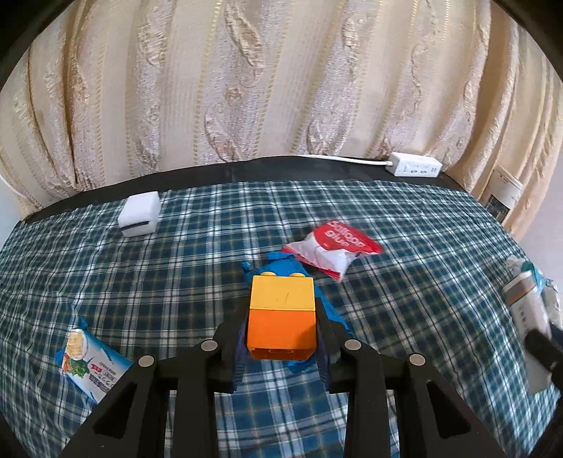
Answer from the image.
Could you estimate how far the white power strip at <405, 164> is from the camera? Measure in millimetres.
376 mm
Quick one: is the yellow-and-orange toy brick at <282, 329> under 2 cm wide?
no
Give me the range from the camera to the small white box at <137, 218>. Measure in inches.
8.0 in
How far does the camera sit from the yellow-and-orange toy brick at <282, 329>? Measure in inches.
3.7 in
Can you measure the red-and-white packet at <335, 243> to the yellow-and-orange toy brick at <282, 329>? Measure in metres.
0.122 m
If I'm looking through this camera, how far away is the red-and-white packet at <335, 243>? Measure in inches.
7.8 in
